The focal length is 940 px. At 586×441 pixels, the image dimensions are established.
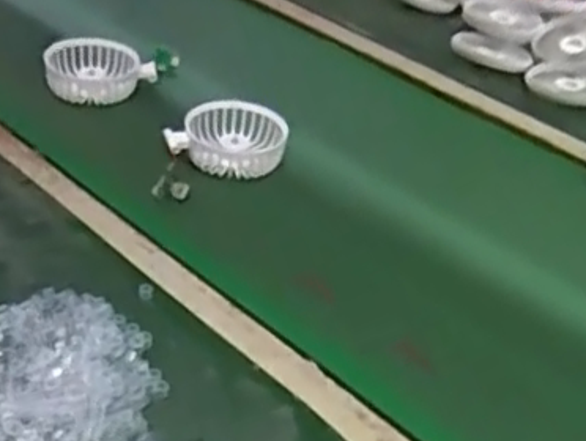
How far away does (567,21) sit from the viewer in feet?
3.602

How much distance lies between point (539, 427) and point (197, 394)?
23.4 cm

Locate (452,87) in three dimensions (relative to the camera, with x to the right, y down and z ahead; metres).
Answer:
(0.167, -0.139, 1.005)

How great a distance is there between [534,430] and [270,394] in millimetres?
186

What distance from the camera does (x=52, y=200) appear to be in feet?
2.387

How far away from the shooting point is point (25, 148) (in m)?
0.793

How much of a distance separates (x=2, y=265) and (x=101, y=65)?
1.002ft

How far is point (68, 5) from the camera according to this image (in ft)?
4.165

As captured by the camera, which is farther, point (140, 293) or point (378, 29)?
point (378, 29)

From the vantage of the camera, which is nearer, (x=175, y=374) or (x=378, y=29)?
(x=175, y=374)

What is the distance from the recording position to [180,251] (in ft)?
2.386

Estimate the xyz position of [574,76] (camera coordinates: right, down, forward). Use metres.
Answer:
(0.293, -0.151, 1.014)

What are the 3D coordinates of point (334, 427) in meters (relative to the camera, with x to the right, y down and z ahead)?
(0.025, 0.128, 0.580)

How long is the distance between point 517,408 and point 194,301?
234 mm

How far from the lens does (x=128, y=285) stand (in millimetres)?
656

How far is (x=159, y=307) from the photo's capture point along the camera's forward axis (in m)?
0.647

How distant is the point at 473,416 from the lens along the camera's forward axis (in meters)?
0.652

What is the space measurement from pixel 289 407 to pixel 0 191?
30.7 centimetres

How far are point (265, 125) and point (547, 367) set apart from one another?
0.335m

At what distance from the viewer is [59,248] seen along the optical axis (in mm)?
680
